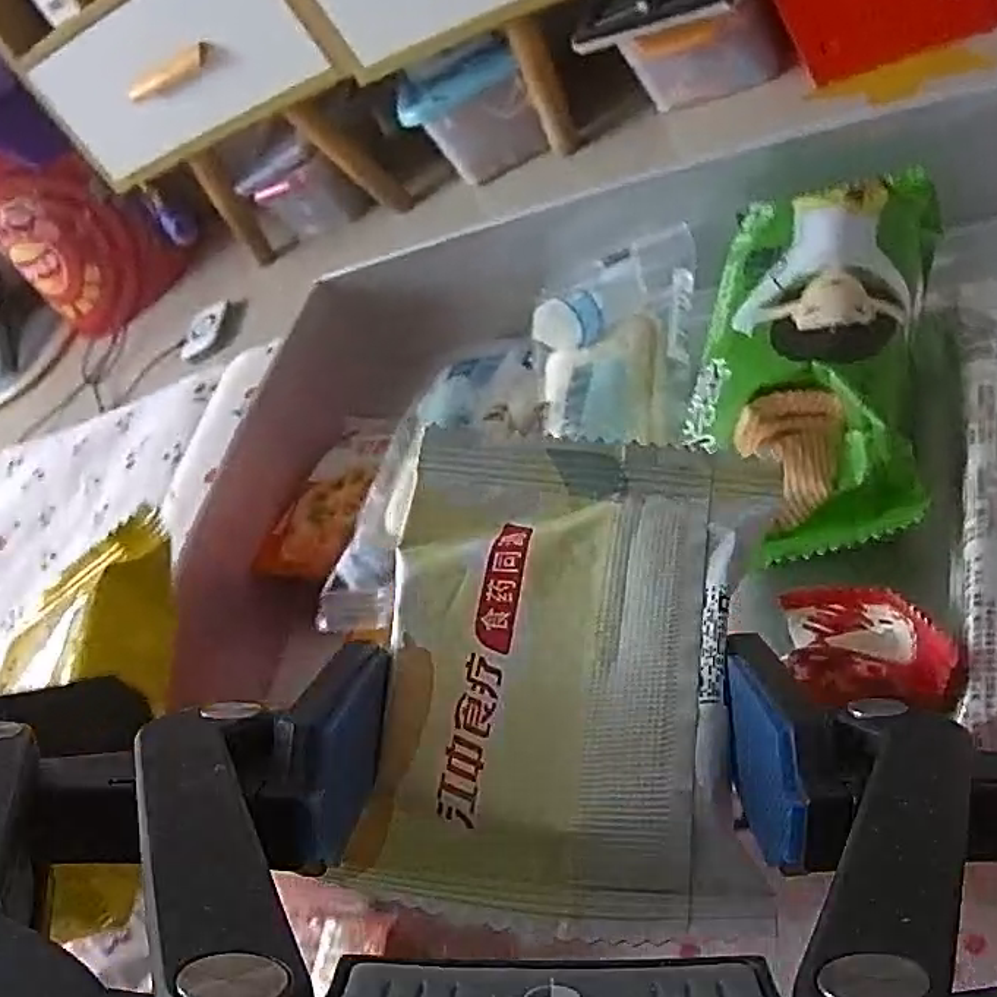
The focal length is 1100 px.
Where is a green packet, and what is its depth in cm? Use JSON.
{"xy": [817, 296], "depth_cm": 23.7}
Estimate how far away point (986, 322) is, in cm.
23.5
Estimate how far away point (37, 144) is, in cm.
127.7
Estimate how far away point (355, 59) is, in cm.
107.8
